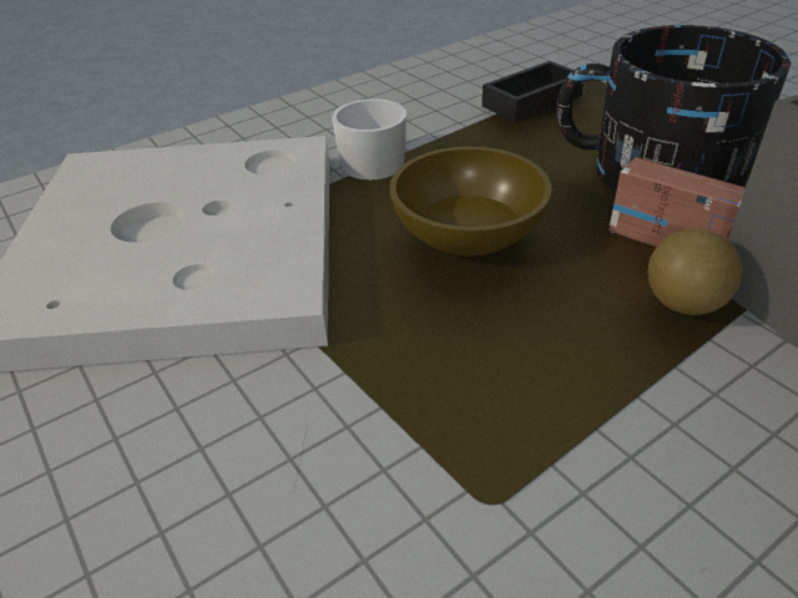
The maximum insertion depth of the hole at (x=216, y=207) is 6 millimetres.
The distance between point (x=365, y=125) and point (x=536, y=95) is 137 millimetres.
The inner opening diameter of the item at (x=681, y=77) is 89 millimetres.
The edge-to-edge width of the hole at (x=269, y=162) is 32 millimetres.
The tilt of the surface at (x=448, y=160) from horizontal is 78°.
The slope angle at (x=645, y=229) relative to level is 90°.
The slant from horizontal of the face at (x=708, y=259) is 37°.
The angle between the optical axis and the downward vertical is 50°.
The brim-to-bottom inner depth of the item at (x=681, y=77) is 72 millimetres.
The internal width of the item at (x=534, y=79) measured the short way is 30 millimetres.
